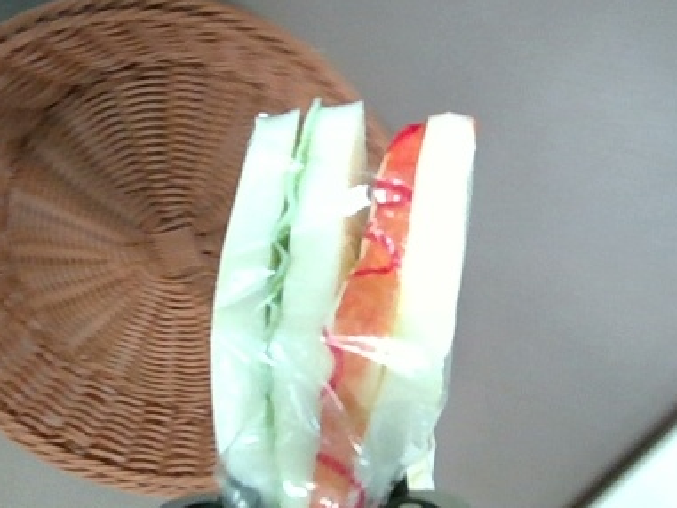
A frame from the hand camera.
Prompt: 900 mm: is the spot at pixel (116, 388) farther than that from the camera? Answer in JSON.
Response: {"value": false}

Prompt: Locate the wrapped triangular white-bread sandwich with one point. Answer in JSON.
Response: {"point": [342, 329]}

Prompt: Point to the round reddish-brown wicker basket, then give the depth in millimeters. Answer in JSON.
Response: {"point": [48, 258], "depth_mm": 446}

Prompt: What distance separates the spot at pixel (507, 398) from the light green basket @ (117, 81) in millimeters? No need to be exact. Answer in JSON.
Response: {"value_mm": null}

